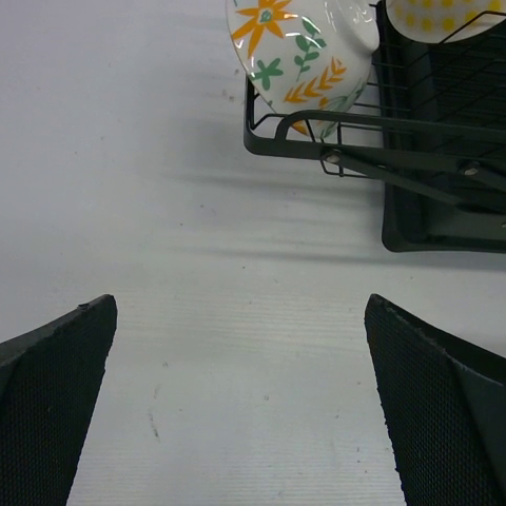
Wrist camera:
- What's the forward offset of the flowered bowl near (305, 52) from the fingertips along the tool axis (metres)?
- Approximately 0.16 metres.
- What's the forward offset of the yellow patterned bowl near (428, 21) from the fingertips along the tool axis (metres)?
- Approximately 0.27 metres.
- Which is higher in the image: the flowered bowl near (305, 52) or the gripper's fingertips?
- In the image, the flowered bowl near (305, 52) appears higher than the gripper's fingertips.
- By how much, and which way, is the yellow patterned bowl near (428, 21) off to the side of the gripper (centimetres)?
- For the yellow patterned bowl near (428, 21): 15 centimetres right.
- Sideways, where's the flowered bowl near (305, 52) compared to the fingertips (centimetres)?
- Looks like 4 centimetres right.
